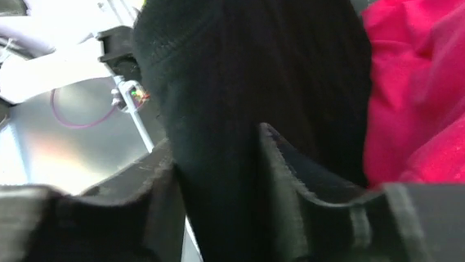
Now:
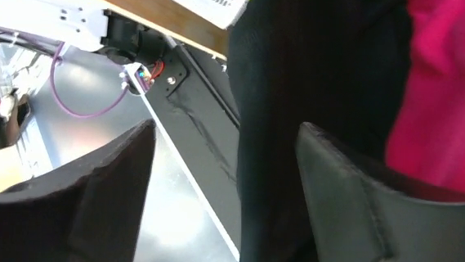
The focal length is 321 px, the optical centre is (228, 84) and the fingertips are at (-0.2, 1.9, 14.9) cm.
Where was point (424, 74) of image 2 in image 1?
[381, 103]
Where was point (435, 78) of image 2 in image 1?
[389, 107]
